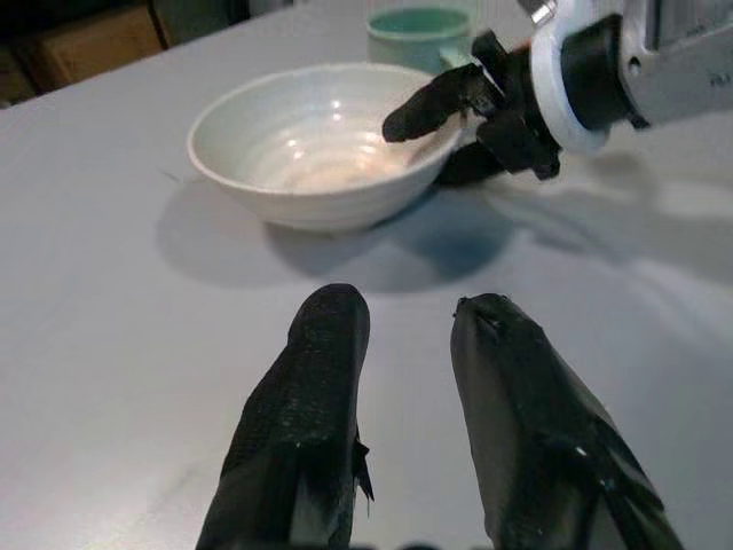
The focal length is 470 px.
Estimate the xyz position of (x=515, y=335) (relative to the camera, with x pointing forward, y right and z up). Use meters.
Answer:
(0.075, 0.023, -0.010)

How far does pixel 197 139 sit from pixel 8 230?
0.158 meters

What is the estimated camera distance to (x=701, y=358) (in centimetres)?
20.2

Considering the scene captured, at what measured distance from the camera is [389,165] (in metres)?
0.311

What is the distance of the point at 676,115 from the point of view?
0.643 feet

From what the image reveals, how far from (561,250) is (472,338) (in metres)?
0.198

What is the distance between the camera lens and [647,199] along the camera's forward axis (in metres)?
0.282

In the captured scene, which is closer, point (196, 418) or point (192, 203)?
point (196, 418)

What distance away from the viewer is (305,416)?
60 millimetres

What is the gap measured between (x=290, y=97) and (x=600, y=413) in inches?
11.91

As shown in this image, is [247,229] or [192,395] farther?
[247,229]

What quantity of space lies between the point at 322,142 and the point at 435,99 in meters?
0.105

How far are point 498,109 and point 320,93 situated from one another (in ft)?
0.467

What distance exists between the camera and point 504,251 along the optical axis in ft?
0.859

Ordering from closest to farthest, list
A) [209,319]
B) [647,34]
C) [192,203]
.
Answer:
[647,34] < [209,319] < [192,203]

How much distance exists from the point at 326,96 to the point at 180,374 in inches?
8.22

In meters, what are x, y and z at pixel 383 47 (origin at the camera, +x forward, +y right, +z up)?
(0.330, 0.009, 0.163)

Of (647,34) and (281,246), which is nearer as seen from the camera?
(647,34)

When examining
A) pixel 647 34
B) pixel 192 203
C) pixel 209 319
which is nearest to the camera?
pixel 647 34

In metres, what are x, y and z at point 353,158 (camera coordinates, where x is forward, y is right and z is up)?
(0.320, -0.012, 0.081)

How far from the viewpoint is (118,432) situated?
200 millimetres

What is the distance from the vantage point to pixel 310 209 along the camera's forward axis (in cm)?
23.0

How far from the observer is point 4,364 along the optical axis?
0.230 m
